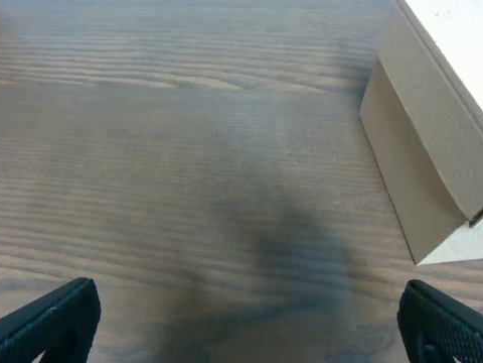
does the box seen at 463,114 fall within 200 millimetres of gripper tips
yes
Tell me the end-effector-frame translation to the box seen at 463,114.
right 96 millimetres, then up 36 millimetres, then forward 70 millimetres
